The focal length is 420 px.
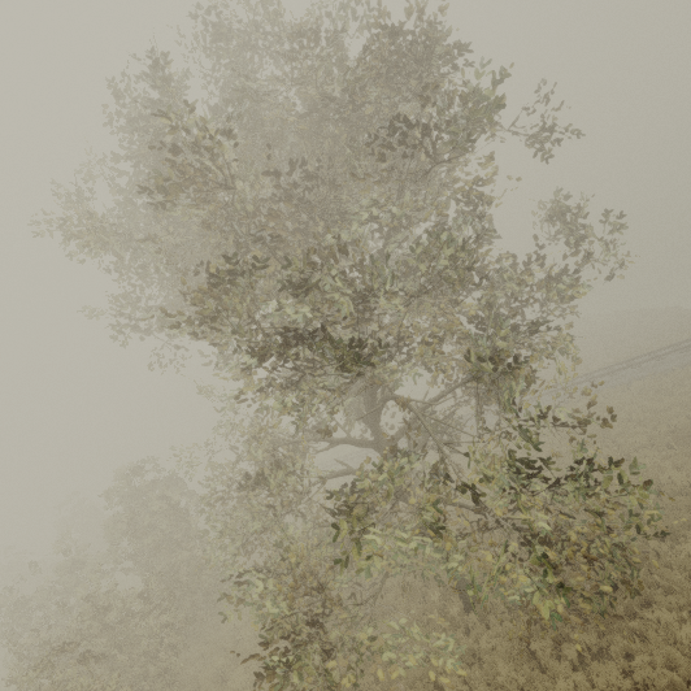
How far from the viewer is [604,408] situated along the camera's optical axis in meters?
21.8

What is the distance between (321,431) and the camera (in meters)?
8.19

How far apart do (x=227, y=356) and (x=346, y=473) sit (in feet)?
16.9

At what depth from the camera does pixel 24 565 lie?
30.9 m

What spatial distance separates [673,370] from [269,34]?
25.6m

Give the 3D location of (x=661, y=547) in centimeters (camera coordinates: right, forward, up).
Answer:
(803, 1090, -515)

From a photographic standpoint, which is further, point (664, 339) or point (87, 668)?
point (664, 339)

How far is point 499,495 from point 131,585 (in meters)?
29.8

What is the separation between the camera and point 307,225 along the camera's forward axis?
9059 millimetres

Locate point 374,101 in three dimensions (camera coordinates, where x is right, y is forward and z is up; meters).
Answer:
(0.55, 8.25, 4.81)

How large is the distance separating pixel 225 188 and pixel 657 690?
1177 centimetres

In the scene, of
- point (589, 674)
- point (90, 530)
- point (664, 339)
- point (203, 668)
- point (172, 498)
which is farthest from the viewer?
point (90, 530)

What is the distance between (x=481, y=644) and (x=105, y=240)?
12920 millimetres

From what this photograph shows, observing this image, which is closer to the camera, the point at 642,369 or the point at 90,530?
the point at 642,369

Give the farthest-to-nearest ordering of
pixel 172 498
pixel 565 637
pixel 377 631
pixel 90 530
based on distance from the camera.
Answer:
pixel 90 530 → pixel 172 498 → pixel 565 637 → pixel 377 631

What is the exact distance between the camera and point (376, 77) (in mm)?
7810

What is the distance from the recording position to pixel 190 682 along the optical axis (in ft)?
46.7

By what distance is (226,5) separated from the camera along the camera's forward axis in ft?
29.4

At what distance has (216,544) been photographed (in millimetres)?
12553

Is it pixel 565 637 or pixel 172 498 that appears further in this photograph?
pixel 172 498

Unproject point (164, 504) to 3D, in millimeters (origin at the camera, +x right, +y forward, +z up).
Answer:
(-7377, 16529, -6430)
